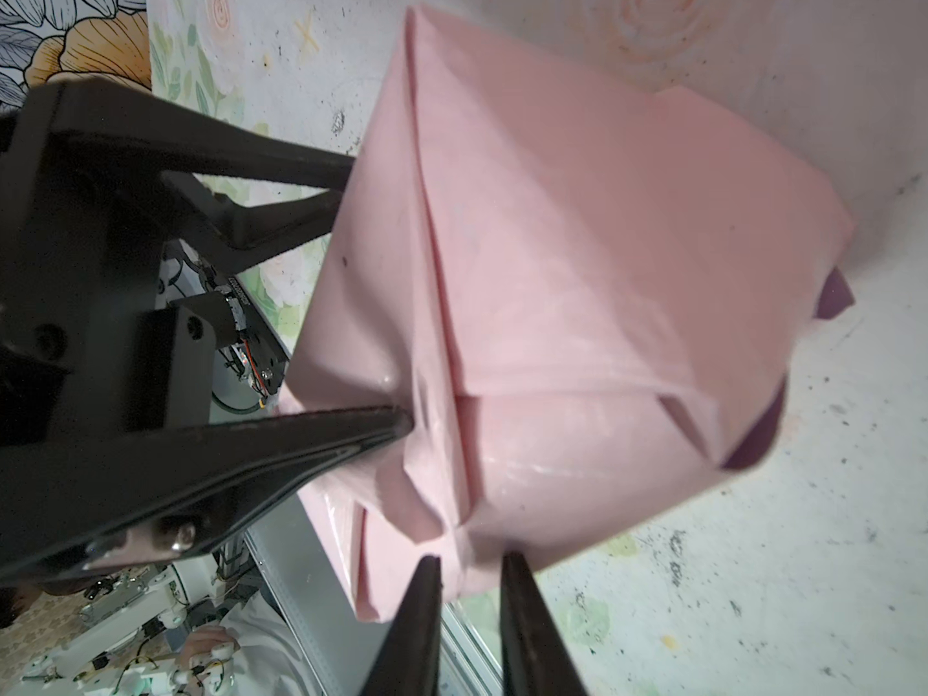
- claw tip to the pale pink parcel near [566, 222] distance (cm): 7
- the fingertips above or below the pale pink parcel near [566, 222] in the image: below
